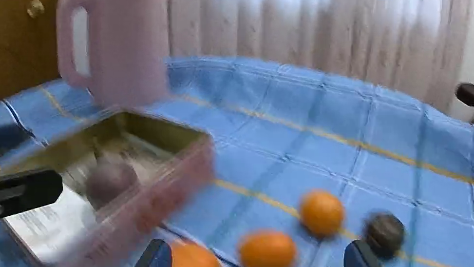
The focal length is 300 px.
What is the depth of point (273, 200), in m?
0.277
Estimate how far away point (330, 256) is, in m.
0.221
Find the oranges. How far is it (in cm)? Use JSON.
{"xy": [268, 254], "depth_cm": 19.1}
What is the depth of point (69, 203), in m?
0.249
